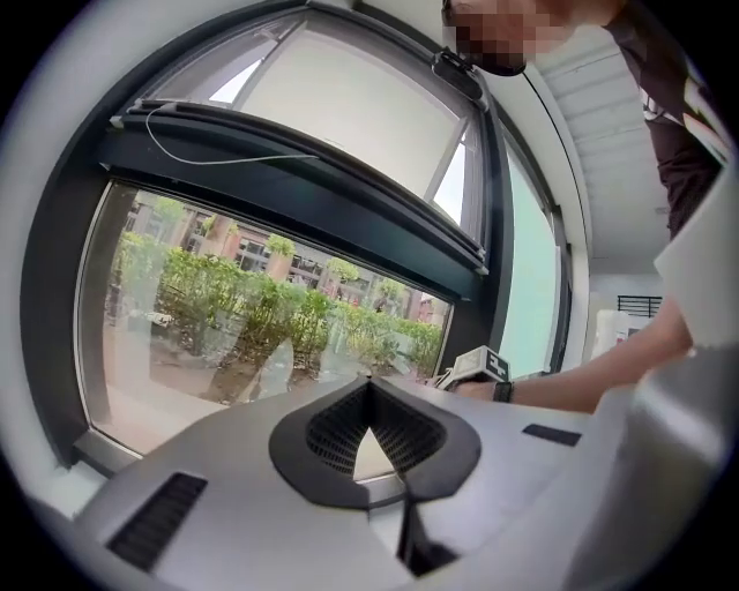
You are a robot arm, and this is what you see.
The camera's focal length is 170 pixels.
How far away from the viewer does the spot at (289, 189) sit? Round it.
20 centimeters
Find the distance between the spot at (467, 179) and the spot at (216, 294). Round it.
73 centimeters
From the camera's point of view, which is nearer: the spot at (486, 291) or the spot at (280, 336)?
the spot at (280, 336)
